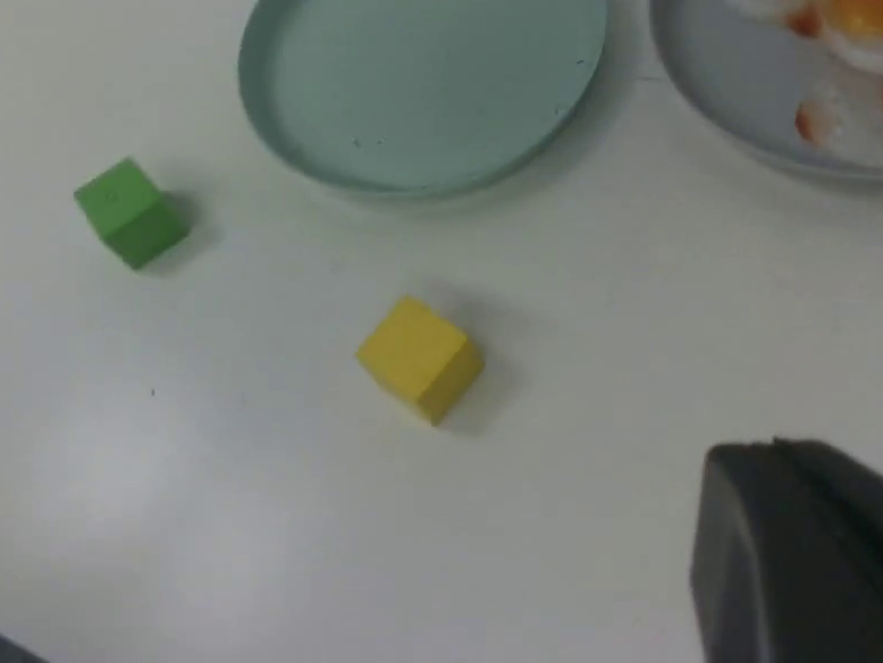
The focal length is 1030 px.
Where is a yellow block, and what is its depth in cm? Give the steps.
Position in the image: (418, 354)
Edge pixels: (380, 324), (462, 392)
Span in the image = √((462 - 380)² + (392 - 324)²) = 107 px
Actual span ≈ 4.6 cm
Depth = focal length × actual span / span in the image = 1030 × 4.6 / 107 = 44.3 cm
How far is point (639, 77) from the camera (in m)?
0.491
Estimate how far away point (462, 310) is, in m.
0.462
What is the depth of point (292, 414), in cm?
46.1
